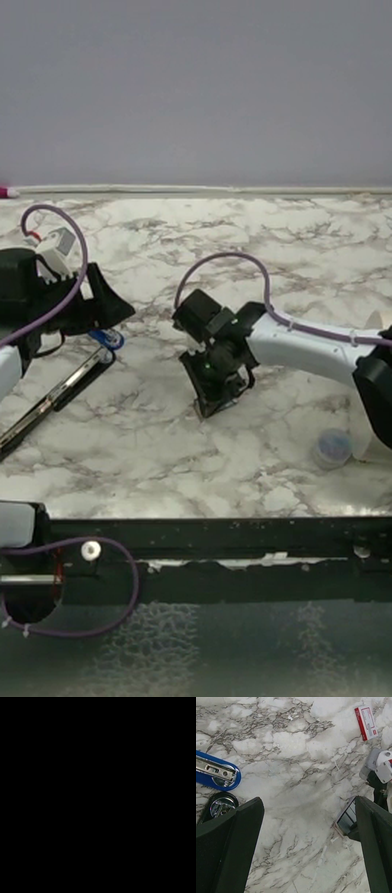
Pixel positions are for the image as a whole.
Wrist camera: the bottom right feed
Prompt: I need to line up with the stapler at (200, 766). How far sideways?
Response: Left: 12.2 cm.

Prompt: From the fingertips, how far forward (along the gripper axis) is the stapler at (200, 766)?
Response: 6.3 cm.

